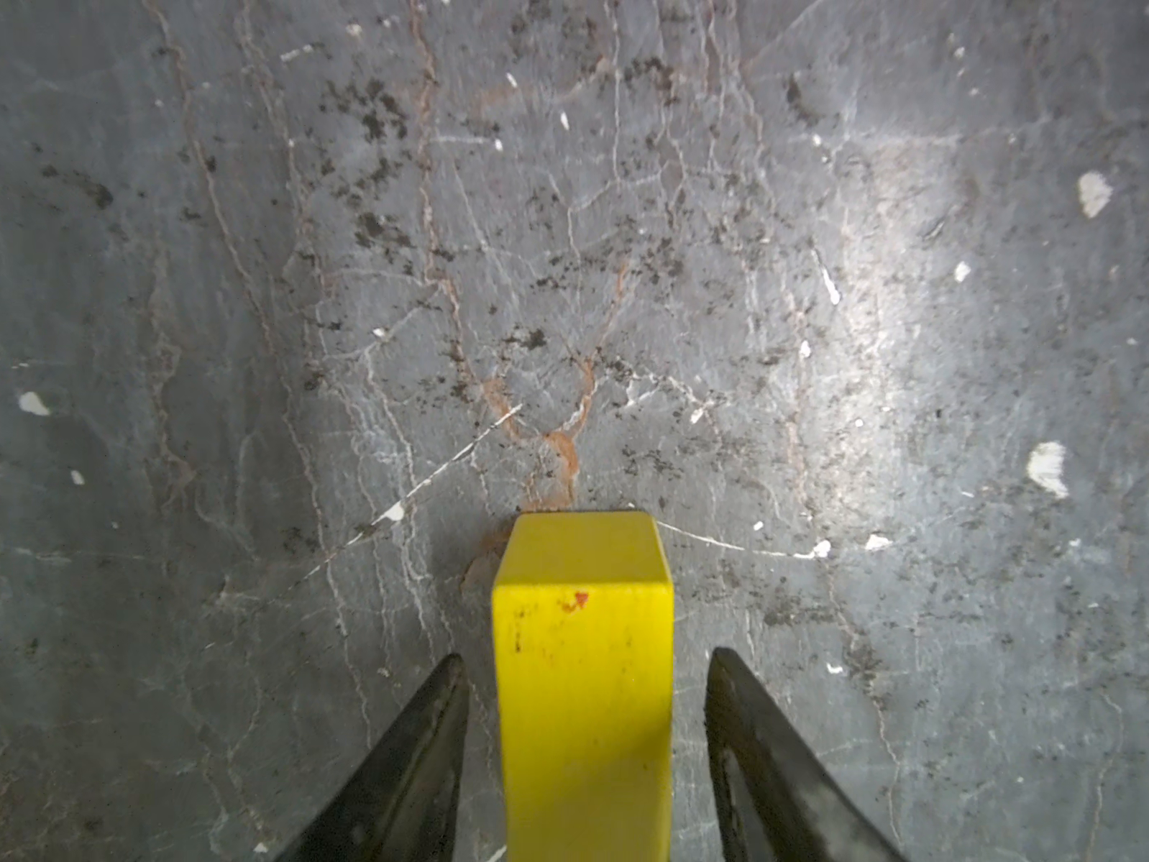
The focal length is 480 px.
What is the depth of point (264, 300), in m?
0.096
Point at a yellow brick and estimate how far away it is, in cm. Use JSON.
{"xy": [585, 591], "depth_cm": 7.6}
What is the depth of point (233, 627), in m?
0.108
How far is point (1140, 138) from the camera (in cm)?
9.1
